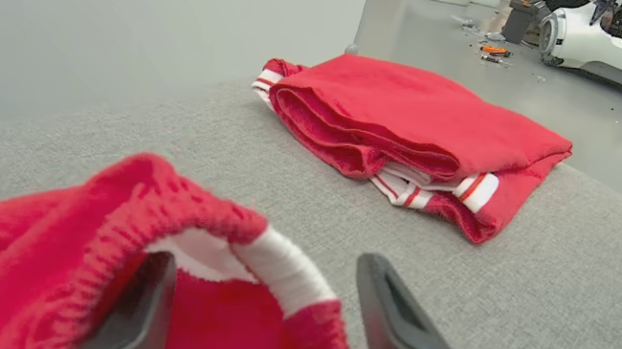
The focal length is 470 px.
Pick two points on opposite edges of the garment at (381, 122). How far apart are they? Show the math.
Actual span ≈ 21.1 cm
Edges: (265, 65), (528, 194)
Apparent span = √((528 − 265)² + (194 − 65)²) = 293 px
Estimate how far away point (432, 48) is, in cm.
203.7
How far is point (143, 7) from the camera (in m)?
0.63
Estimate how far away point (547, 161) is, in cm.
36.4
